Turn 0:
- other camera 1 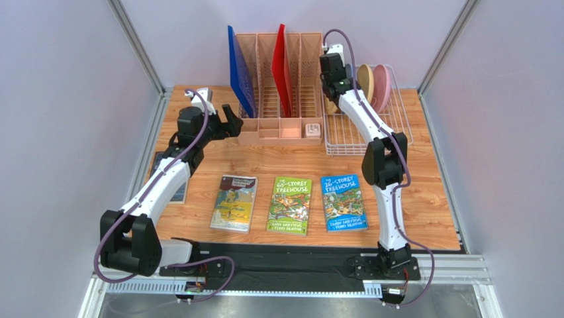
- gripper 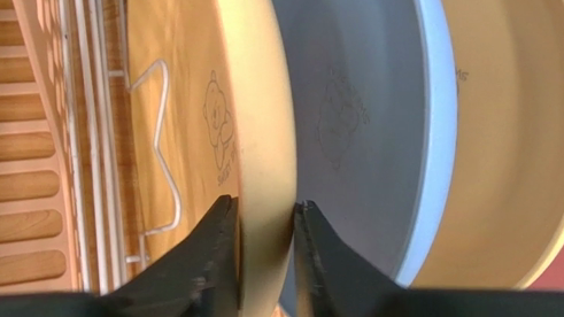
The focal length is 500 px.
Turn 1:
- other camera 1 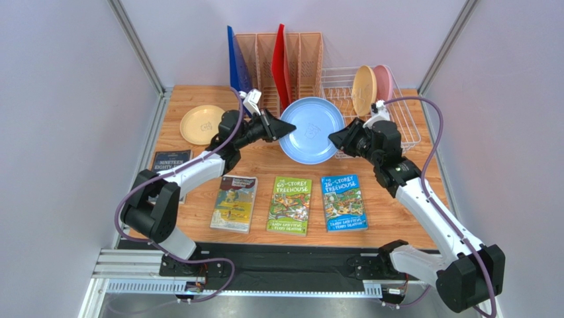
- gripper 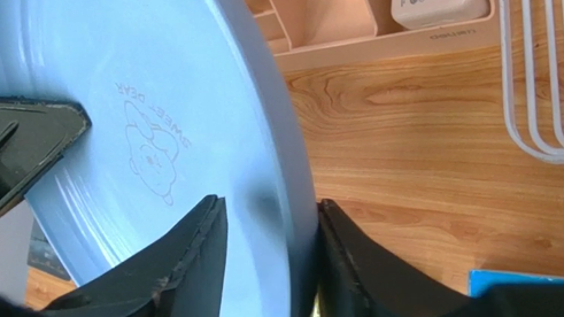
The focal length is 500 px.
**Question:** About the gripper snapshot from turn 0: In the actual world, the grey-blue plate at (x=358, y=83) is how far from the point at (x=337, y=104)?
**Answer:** Roughly 1.6 centimetres in a straight line.

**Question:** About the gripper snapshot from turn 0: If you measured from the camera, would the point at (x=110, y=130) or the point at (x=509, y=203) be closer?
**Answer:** Looks like the point at (x=509, y=203).

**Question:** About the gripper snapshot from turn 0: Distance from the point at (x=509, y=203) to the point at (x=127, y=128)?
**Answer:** ~22.1 centimetres

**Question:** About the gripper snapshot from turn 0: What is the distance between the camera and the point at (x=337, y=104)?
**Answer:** I'd say 20.1 centimetres.

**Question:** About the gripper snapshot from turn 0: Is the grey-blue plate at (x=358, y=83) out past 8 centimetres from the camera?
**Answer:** yes

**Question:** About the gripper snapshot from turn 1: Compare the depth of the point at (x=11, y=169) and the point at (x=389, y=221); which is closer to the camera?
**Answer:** The nearer one is the point at (x=11, y=169).

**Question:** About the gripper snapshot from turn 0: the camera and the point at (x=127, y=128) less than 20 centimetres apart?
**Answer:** no

